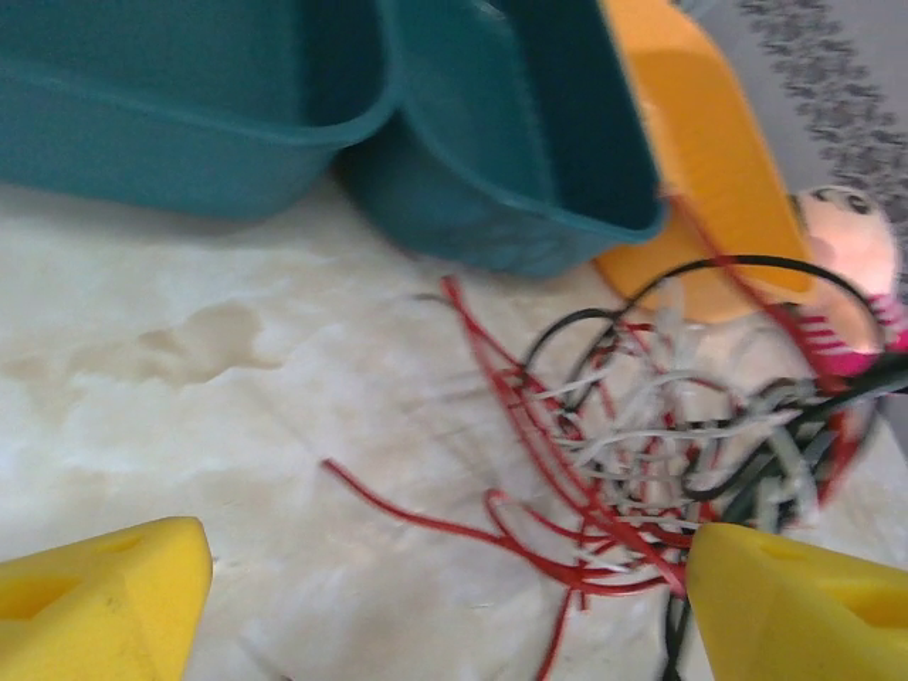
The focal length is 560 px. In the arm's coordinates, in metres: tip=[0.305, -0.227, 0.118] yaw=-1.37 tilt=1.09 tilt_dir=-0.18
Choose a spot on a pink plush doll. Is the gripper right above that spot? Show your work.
Pink plush doll: pixel (849, 233)
Where the gripper would land: (250, 593)
Offset right in the image ≈ 0.361 m
Offset up in the image ≈ 0.254 m
Image right, in the arm's axes = (cos(yaw), sin(yaw)) = (cos(-1.37), sin(-1.37)) = (0.199, -0.980)
Image up, in the arm's axes = (-sin(yaw), cos(yaw)) = (0.980, 0.199)
Move = offset right · image right + offset up · image up = 0.361 · (0.199, -0.980) + 0.254 · (0.980, 0.199) = (0.321, -0.303) m
Target = tip + move = (0.305, -0.227) + (0.321, -0.303) = (0.626, -0.530) m
Length of the move = √(0.321² + (-0.303)²) = 0.441 m
Lined up (within 0.02 m)? 0.441 ≥ 0.02, so no
